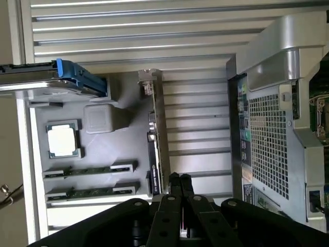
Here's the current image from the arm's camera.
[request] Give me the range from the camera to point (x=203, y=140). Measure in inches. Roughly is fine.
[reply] Roughly 14 in from the viewpoint.
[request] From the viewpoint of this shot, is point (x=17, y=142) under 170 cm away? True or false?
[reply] true
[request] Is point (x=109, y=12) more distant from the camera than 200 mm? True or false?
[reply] true
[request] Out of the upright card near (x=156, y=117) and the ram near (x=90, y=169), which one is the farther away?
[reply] The ram is the farther one.
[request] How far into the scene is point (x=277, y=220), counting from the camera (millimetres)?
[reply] Roughly 85 mm.
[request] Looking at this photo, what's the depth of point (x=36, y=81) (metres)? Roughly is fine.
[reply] Maybe 0.19 m.
